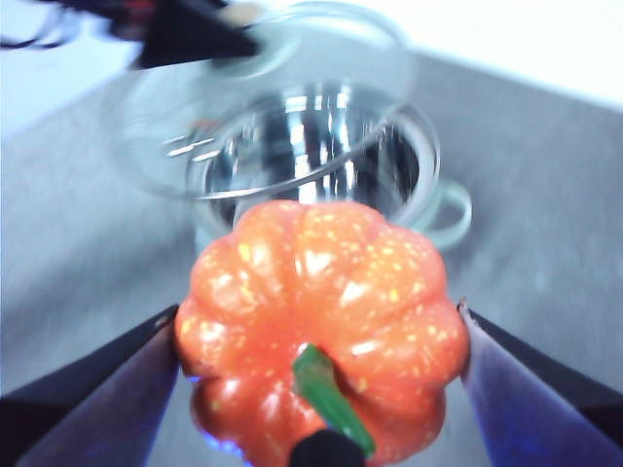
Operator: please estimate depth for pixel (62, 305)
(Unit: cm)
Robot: Roughly 49.3 centimetres.
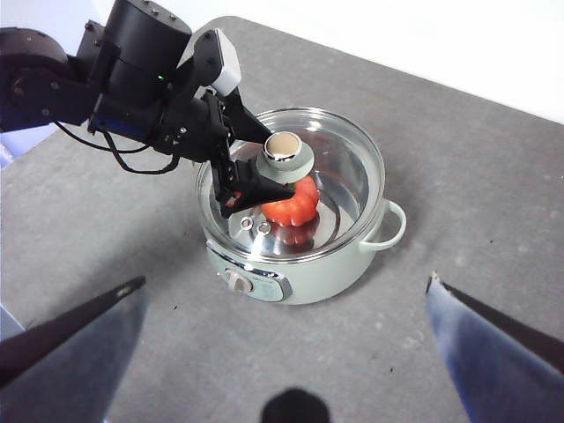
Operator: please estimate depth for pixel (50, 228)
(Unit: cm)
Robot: Roughly 65.9 centimetres.
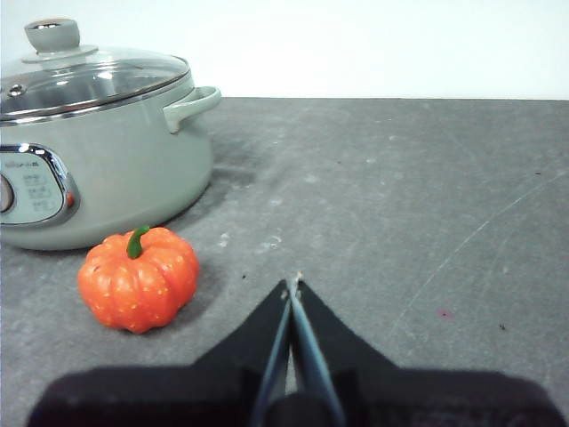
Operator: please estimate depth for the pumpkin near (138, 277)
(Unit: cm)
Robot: Roughly 27.2 centimetres.
